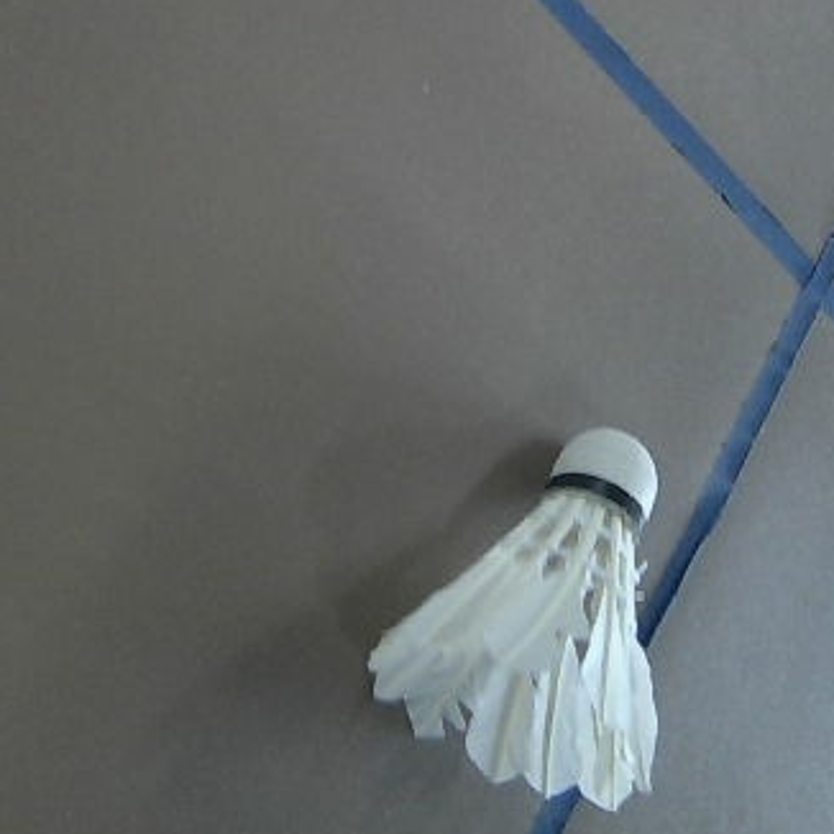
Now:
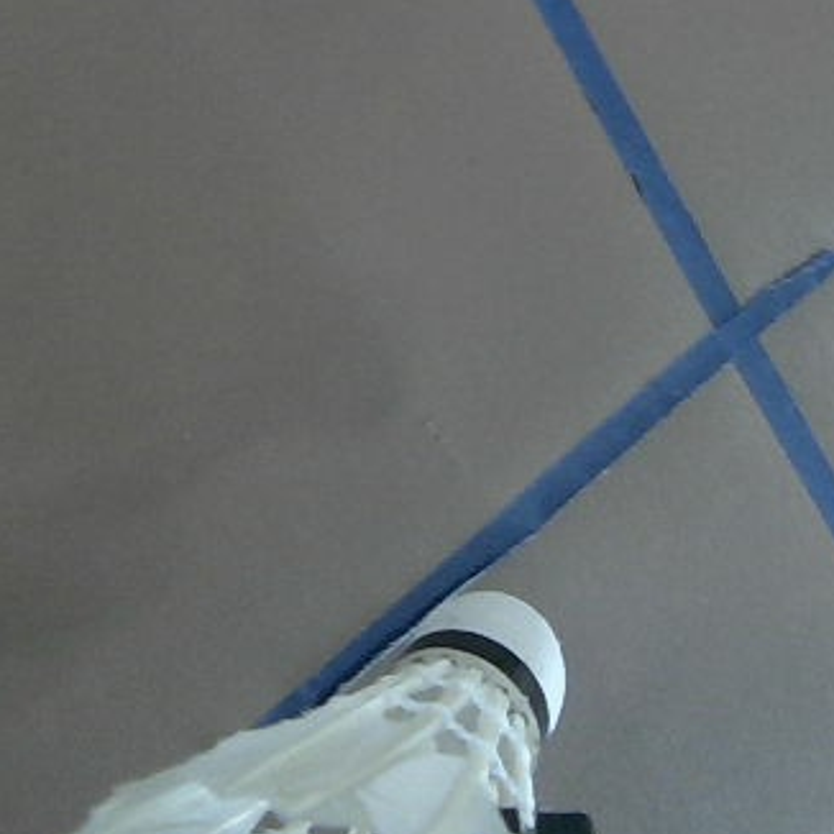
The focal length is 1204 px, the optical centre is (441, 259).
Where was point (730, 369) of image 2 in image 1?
[822, 315]
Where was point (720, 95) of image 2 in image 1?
[760, 101]
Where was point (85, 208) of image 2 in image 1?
[373, 388]
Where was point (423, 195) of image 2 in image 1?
[589, 273]
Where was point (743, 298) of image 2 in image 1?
[815, 256]
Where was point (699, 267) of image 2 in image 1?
[781, 244]
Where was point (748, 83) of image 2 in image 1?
[776, 82]
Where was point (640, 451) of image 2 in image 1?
[780, 403]
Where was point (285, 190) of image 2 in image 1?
[499, 312]
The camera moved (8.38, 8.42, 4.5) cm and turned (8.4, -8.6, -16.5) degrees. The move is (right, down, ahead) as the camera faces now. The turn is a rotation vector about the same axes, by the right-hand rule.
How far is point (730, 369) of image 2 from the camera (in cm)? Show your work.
Match in image 1: (822, 315)
Lens distortion: small
With the camera's turn undone = (822, 315) rotated by (-8.4, 8.6, 16.5) degrees = (981, 645)
Parallax in y = 645 - 369 = 276 px
Pixels from centre = 645 - 259 = 386 px
Depth = (focal length * move down - pixels from centre * move ahead) / parallax = (1204 * 8.42 - 386 * 4.5) / 276 = (10137.68 - 1737) / 276 = 8400.68 / 276 = 30.4 cm
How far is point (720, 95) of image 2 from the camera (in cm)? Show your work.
Match in image 1: (760, 101)
Lens distortion: small
With the camera's turn undone = (760, 101) rotated by (-8.4, 8.6, 16.5) degrees = (968, 401)
Parallax in y = 401 - 95 = 306 px
Pixels from centre = 401 - 259 = 142 px
Depth = (focal length * move down - pixels from centre * move ahead) / parallax = (1204 * 8.42 - 142 * 4.5) / 306 = (10137.68 - 639) / 306 = 9498.68 / 306 = 31.0 cm
